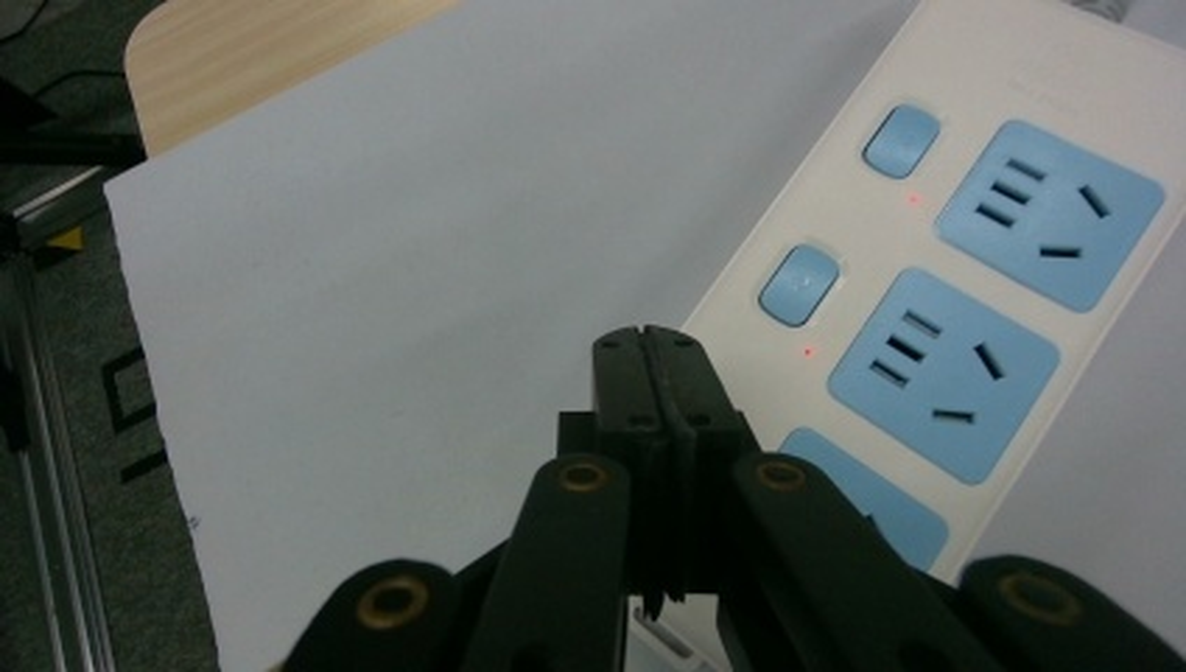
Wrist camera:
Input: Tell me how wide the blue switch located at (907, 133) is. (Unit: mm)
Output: 11 millimetres
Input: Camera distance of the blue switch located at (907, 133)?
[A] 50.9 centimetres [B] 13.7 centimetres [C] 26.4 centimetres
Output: B
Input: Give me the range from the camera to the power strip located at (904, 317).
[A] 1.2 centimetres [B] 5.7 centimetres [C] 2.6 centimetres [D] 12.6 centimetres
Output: D
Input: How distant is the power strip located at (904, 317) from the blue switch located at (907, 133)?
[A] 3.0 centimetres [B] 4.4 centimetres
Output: B
